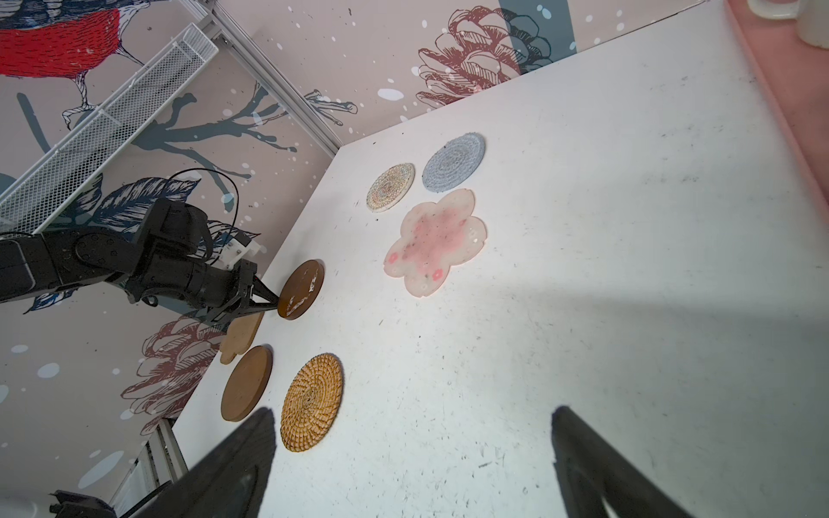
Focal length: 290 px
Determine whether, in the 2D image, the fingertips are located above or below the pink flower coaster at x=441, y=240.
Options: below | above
below
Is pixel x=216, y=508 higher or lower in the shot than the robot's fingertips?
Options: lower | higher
lower
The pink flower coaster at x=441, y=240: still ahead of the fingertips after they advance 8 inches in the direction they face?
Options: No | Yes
Yes
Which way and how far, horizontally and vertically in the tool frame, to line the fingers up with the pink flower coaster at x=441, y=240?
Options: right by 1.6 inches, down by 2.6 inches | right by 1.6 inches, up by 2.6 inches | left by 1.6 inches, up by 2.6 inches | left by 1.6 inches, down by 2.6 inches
right by 1.6 inches, down by 2.6 inches
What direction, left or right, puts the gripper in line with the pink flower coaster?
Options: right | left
right
